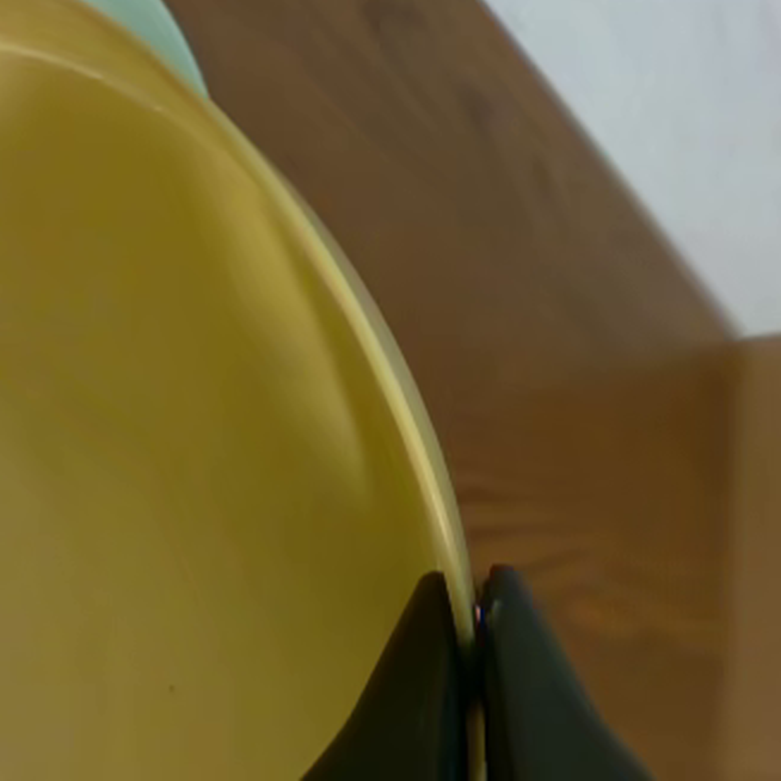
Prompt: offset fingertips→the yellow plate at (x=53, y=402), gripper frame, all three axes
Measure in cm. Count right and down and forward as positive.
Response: [-6.8, -0.8, 4.4]

